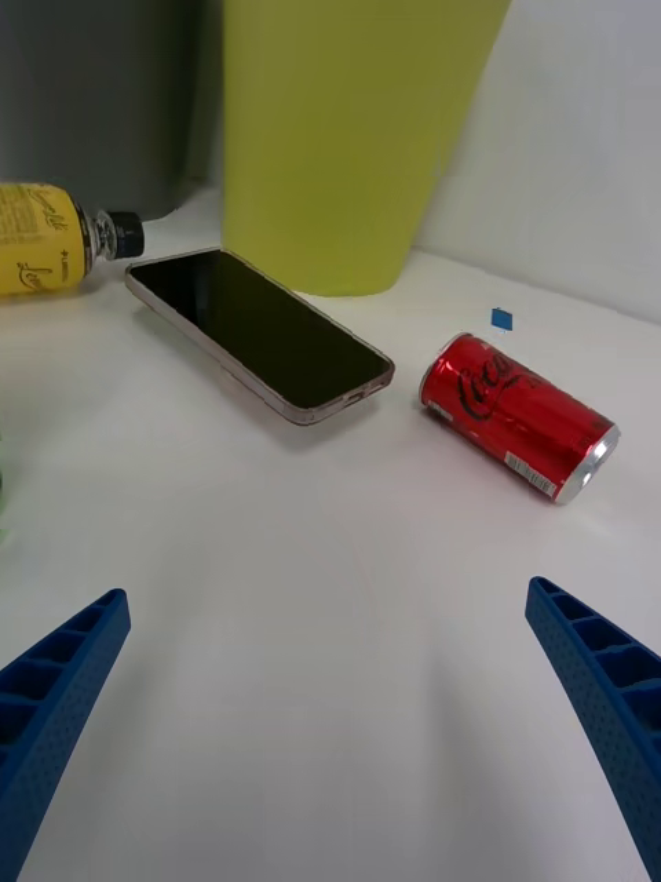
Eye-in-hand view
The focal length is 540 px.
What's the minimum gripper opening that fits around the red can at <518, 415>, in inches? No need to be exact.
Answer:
2
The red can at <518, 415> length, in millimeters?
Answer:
106
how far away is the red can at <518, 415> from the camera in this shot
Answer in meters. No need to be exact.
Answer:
0.29
